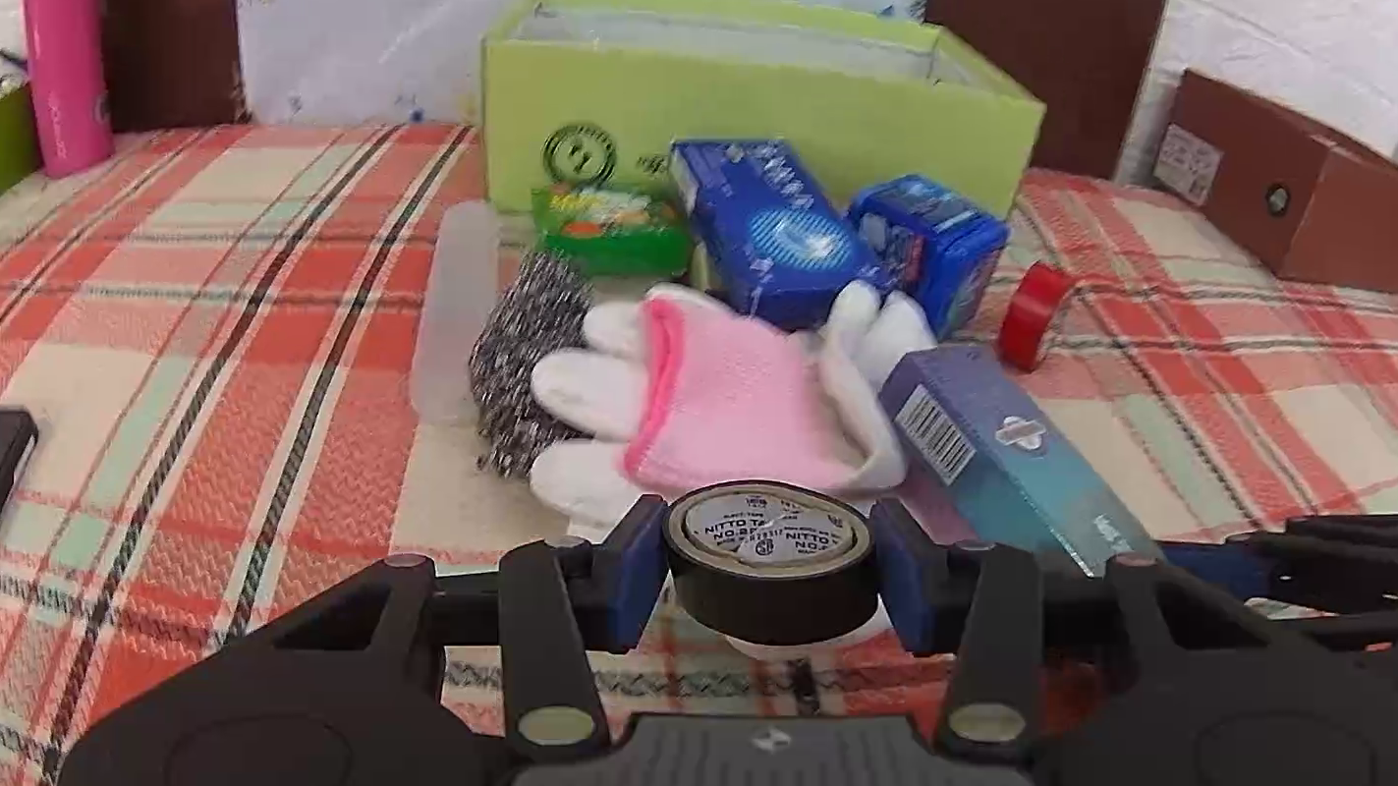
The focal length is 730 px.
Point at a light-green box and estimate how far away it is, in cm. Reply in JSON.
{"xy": [591, 76], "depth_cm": 30.3}
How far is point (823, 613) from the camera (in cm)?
12.3
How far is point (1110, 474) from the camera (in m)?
0.26
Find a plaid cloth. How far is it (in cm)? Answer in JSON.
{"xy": [209, 306], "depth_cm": 24.2}
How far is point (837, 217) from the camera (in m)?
0.29
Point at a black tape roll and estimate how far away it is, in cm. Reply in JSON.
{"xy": [771, 563], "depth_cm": 12.5}
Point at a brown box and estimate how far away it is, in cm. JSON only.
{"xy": [1301, 195], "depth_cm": 42.0}
